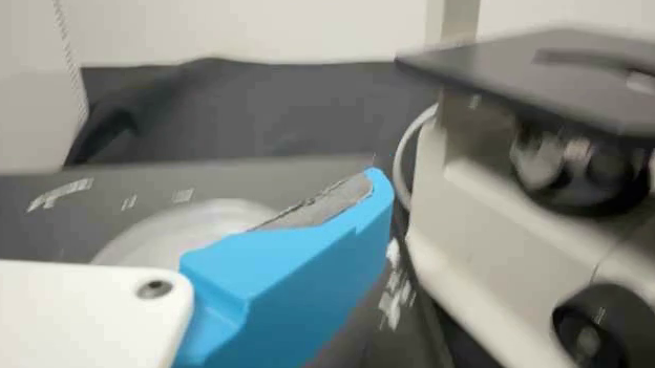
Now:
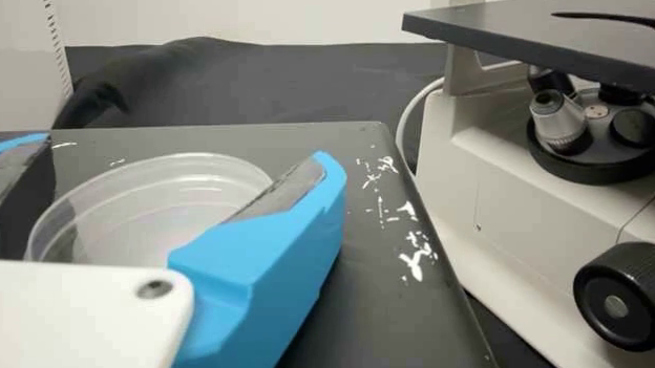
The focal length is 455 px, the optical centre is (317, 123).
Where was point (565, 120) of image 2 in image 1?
[543, 162]
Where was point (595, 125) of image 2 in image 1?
[573, 166]
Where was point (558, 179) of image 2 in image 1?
[540, 214]
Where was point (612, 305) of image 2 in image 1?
[584, 338]
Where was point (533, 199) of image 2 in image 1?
[517, 235]
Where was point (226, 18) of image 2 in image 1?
[235, 39]
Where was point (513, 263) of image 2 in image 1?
[500, 294]
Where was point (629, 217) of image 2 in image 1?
[602, 256]
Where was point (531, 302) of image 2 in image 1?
[517, 332]
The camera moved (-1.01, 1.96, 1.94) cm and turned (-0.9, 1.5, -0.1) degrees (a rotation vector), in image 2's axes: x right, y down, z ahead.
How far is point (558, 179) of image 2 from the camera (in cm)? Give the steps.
In image 1: (540, 214)
Lens distortion: small
Corrected for the turn = (540, 214) rotated by (0.9, -1.5, 0.1) degrees = (525, 206)
Disparity in x = 525 - 558 = -33 px
Pixels from centre = 525 - 317 = 208 px
Depth = (focal length × move right - pixels from centre × move ahead) / disparity = (455 × (-1.01) - 208 × 1.94) / (-33) = (-459.55 - 403.52) / (-33) = -863.07 / (-33) = 26.2 cm
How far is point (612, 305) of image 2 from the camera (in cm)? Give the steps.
In image 1: (584, 338)
Lens distortion: small
Corrected for the turn = (584, 338) rotated by (0.9, -1.5, 0.1) degrees = (566, 327)
Disparity in x = 566 - 612 = -46 px
Pixels from centre = 566 - 317 = 249 px
Depth = (focal length × move right - pixels from centre × move ahead) / disparity = (455 × (-1.01) - 249 × 1.94) / (-46) = (-459.55 - 483.06) / (-46) = -942.61 / (-46) = 20.5 cm
